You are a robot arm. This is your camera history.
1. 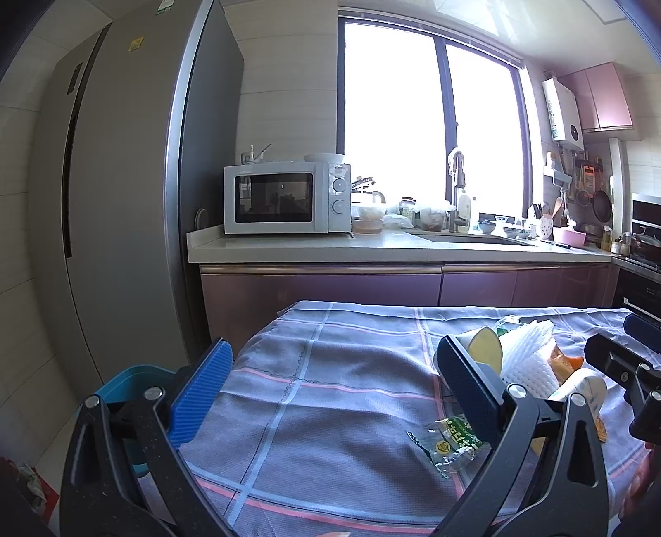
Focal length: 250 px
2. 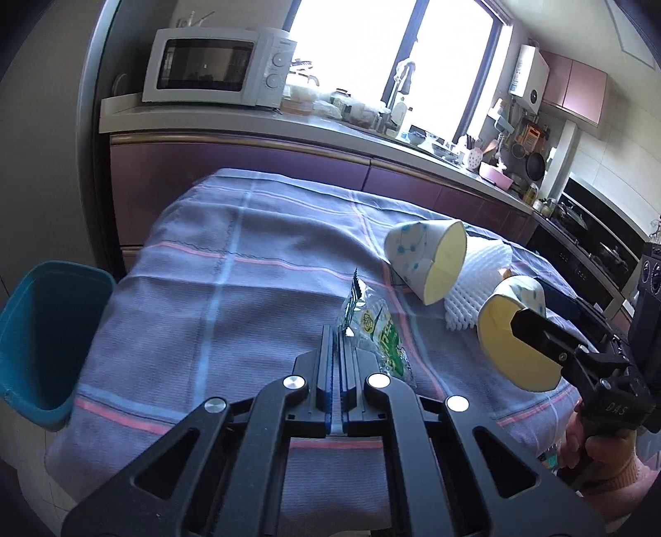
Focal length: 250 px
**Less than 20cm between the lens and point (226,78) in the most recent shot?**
No

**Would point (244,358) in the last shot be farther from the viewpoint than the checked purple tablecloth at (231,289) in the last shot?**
No

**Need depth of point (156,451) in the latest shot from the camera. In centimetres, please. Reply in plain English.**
4.0cm, roughly.

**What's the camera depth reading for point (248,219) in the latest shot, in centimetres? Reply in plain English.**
Roughly 26.2cm.

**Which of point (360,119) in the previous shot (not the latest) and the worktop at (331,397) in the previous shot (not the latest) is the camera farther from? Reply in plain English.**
That would be point (360,119) in the previous shot (not the latest).

